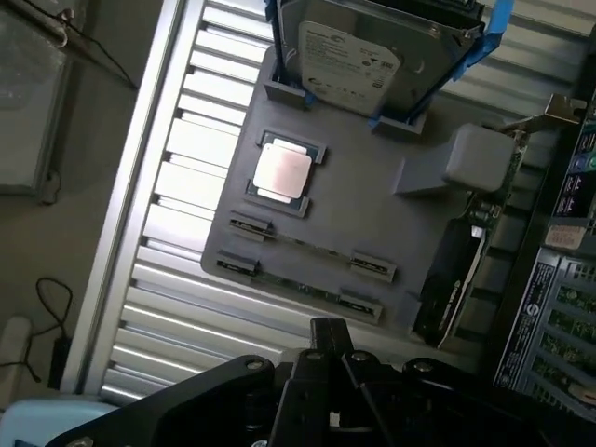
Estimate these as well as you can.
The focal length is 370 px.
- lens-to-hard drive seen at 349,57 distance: 8.5 inches
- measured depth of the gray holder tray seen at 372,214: 12.5 inches
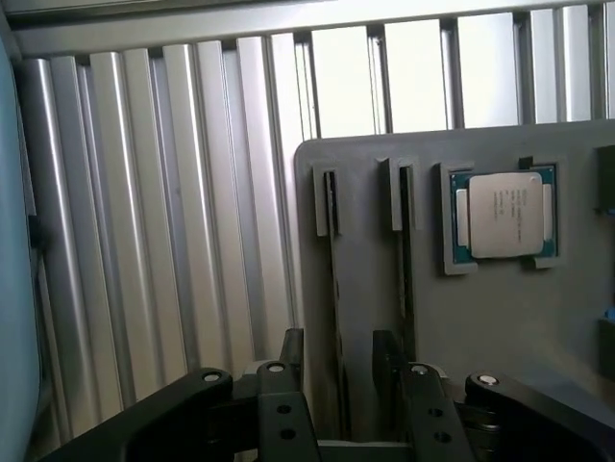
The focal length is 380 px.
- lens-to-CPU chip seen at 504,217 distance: 7.5 inches
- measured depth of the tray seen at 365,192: 8.0 inches
